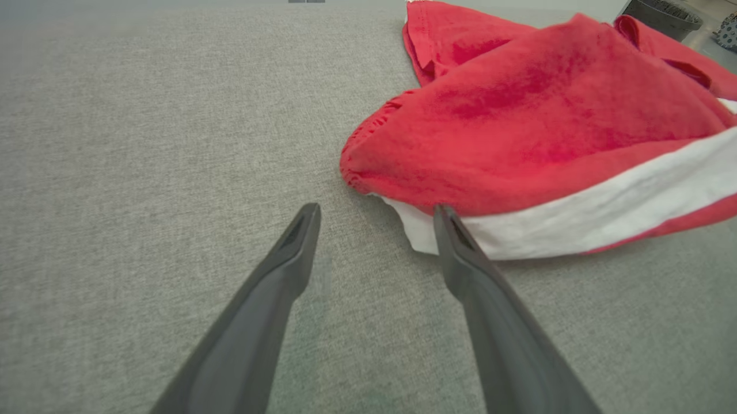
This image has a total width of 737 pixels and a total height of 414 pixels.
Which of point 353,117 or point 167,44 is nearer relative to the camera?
point 353,117

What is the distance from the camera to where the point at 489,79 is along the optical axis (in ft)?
0.405

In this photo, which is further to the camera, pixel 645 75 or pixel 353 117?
pixel 353 117

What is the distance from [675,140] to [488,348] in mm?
127

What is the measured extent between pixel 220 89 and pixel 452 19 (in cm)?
20.1

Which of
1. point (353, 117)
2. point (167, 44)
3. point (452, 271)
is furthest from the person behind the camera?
point (167, 44)

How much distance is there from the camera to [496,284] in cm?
7.1

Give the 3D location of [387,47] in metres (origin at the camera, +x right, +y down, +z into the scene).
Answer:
(0.017, -0.131, 0.244)

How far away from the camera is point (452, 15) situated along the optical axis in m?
0.245

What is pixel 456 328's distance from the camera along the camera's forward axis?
120mm

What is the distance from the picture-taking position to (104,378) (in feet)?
0.299

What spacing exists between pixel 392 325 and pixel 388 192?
0.182ft

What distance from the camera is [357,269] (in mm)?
125

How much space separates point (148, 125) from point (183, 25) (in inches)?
5.32

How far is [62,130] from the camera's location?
0.145 m

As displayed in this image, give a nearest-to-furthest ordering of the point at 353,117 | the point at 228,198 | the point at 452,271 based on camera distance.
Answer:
the point at 452,271 < the point at 228,198 < the point at 353,117

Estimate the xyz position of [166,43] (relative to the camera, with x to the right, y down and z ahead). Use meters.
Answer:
(-0.154, -0.117, 0.208)

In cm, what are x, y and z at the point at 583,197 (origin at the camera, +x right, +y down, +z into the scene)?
(8.1, 0.0, 10.4)

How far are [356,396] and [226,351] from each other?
0.065m

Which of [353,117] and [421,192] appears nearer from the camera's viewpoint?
[421,192]

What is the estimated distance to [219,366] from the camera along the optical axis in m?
0.055

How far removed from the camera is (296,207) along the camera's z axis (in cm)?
13.7

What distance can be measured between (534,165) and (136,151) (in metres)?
0.195
